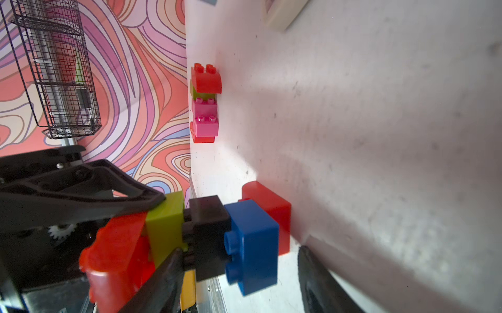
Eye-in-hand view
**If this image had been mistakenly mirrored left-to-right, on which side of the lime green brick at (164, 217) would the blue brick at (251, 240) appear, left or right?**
left

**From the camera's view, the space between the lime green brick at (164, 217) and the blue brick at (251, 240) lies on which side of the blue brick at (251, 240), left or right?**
left

